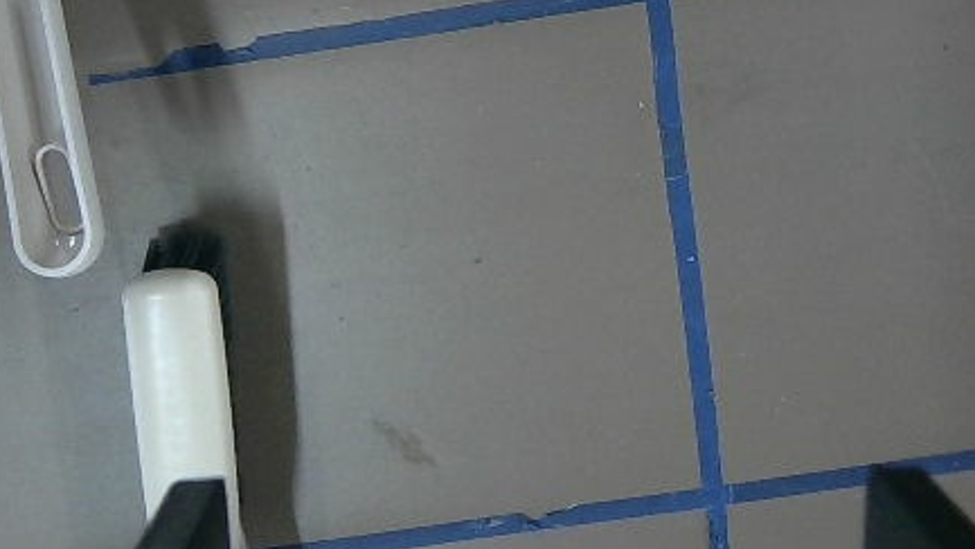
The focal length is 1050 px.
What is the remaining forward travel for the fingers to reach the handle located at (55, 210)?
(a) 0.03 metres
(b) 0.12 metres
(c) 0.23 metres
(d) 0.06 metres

c

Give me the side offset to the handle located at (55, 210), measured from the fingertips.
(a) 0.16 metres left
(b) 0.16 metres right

a

